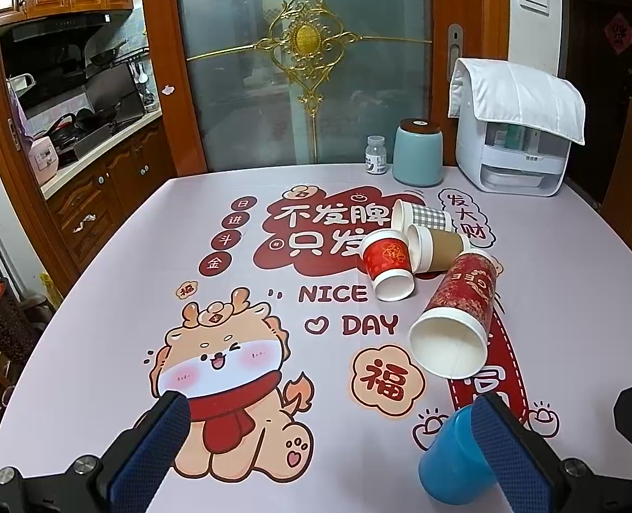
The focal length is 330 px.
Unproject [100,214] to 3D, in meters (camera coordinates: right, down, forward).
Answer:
(-1.125, -0.259, 1.479)

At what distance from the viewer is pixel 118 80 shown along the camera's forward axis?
5.895 feet

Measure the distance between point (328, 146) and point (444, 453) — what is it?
2.684 feet

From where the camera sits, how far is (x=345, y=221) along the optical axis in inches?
24.22

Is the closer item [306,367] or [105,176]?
[306,367]

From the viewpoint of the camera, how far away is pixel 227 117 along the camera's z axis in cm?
83.0

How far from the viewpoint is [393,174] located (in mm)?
755

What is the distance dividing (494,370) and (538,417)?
0.080 m

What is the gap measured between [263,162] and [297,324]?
2.033 feet

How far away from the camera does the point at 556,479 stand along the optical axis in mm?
53

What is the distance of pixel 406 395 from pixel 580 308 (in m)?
0.335

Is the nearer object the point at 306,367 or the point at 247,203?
the point at 306,367

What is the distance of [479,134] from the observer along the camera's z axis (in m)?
0.621

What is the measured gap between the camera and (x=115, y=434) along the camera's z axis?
0.982 ft

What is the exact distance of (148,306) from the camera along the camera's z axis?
47.1 cm

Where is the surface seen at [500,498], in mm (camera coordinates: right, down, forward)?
(176, 223, 216)

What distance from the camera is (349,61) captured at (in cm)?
73.1

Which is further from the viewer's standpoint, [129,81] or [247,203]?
[129,81]

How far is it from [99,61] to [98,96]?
0.277 meters

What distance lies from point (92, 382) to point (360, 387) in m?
0.360

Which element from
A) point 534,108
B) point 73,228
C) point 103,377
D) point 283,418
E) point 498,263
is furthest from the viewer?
point 73,228

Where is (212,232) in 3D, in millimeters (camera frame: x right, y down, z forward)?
(-200, -49, 622)

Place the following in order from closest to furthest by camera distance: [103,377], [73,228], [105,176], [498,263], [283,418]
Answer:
[283,418] < [103,377] < [498,263] < [73,228] < [105,176]
